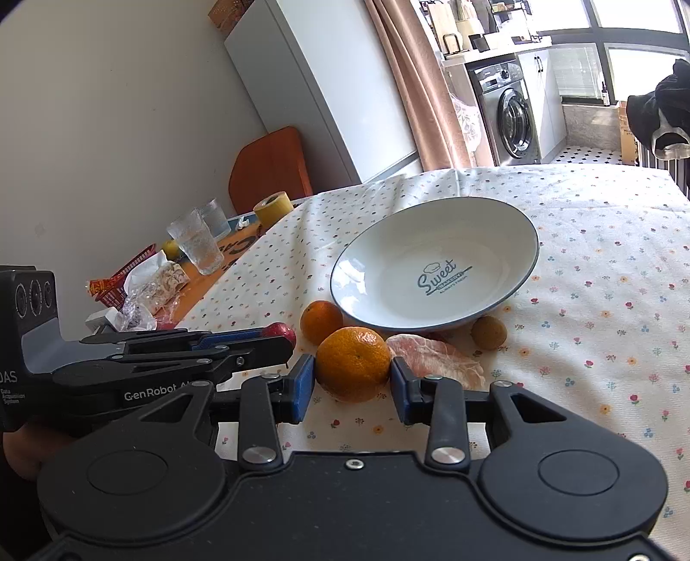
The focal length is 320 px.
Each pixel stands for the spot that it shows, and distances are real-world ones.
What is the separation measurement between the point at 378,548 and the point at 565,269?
1.001 ft

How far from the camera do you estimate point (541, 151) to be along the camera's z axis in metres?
1.84

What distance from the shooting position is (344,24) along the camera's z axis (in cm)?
90.4

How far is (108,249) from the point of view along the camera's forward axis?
42.75 inches

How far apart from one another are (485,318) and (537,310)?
55 mm

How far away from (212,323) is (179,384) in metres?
0.33

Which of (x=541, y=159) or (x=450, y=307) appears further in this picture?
(x=541, y=159)

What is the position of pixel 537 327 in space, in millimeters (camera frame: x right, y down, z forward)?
(148, 34, 229)

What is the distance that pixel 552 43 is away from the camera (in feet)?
5.45

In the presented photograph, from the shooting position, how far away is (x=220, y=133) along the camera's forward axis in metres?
1.27

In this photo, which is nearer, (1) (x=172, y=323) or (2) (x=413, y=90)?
(1) (x=172, y=323)

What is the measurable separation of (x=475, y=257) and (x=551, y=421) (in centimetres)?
27.3

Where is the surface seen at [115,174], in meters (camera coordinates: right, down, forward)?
(-1.017, -0.473, 1.031)

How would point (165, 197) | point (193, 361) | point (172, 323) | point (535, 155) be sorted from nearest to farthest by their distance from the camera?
point (193, 361)
point (172, 323)
point (165, 197)
point (535, 155)

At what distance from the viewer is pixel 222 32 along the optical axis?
41.53 inches

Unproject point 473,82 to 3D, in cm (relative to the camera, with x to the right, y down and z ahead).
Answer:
(61.2, -104.0, 133.3)

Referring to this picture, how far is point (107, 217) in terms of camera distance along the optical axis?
1.05 meters

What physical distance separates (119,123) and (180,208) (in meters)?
0.51

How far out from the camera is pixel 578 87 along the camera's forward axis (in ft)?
5.91

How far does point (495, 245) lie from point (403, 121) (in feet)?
3.52

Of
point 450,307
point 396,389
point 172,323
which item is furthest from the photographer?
point 172,323

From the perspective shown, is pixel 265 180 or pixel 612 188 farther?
pixel 265 180

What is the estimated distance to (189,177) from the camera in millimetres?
1251
